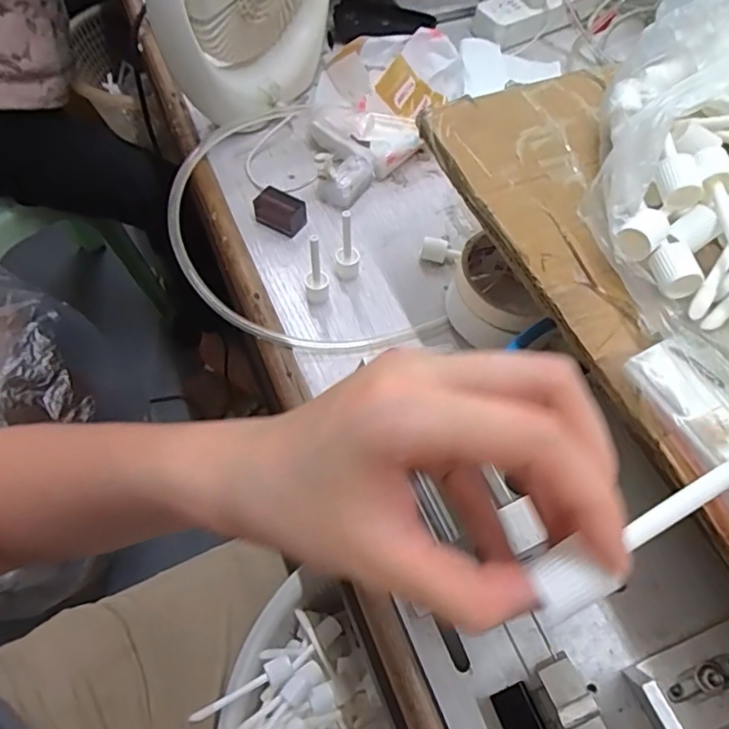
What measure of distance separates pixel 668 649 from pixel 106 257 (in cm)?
144.6

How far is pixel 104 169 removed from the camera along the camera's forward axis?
865mm

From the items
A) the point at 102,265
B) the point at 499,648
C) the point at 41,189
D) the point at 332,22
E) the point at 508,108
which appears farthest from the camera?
the point at 102,265

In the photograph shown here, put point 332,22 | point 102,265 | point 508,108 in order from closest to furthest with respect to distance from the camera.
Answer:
point 508,108, point 332,22, point 102,265

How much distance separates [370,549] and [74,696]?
1.193 ft

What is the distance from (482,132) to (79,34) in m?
0.908

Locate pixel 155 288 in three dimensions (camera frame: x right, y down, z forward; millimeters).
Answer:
(-483, -177, 1297)

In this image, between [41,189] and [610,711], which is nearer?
[610,711]

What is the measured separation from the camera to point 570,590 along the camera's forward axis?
0.504 feet

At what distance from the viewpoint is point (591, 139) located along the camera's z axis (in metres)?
0.328

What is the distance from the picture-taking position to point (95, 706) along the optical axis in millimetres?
395

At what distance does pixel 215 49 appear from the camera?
0.484 metres

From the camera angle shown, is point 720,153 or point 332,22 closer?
point 720,153

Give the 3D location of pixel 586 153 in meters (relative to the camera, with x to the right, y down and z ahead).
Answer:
(0.132, -0.125, 0.323)

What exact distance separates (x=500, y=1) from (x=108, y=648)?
74.7cm

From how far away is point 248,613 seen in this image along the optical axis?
0.473 metres

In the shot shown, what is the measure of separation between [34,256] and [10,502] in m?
1.298

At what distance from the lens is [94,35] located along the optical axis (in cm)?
95.7

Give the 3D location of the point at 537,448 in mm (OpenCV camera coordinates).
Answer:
(45, 22, 141)

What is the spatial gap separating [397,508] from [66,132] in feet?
2.932

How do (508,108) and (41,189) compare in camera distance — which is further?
(41,189)

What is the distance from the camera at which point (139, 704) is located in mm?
404

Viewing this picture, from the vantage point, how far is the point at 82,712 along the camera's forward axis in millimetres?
391
